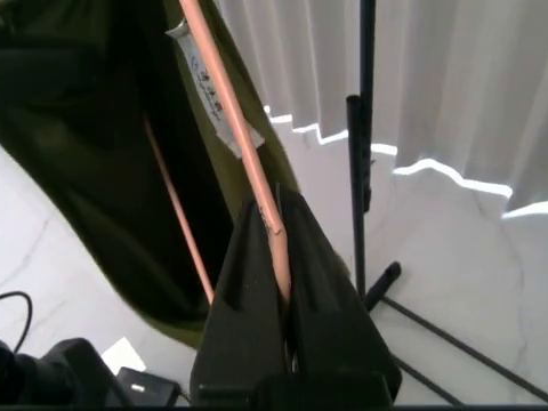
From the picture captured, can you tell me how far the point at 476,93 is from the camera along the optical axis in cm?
120.8

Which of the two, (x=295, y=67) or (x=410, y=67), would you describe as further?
(x=295, y=67)

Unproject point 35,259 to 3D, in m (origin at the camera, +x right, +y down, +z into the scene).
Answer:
(-1.040, 0.237, 1.512)

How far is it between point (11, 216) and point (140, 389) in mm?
1250

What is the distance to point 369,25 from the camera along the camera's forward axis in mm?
554

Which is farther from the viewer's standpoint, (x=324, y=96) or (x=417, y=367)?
(x=324, y=96)

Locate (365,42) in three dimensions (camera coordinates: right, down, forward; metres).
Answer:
(0.138, -0.247, 0.573)

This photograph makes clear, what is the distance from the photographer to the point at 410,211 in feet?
4.60

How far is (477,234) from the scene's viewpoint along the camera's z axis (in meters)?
1.29

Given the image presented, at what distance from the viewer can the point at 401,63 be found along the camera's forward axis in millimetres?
1281

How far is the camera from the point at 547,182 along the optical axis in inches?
48.54

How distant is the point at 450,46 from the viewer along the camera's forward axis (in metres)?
1.18

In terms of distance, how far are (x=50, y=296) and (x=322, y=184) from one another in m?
1.19

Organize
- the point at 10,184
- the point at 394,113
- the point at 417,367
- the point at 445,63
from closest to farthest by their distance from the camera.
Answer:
1. the point at 417,367
2. the point at 445,63
3. the point at 394,113
4. the point at 10,184

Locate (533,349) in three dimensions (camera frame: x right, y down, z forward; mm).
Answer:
(683, 382, 1029)

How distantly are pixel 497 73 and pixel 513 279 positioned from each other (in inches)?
24.09

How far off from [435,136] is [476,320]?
67.3 centimetres

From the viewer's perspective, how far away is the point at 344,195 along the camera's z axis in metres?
1.50

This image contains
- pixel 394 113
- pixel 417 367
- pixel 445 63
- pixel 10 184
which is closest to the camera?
pixel 417 367

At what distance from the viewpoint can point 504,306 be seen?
1120mm

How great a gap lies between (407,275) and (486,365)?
324 millimetres

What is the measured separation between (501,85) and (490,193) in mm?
407

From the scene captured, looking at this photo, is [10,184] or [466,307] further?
[10,184]
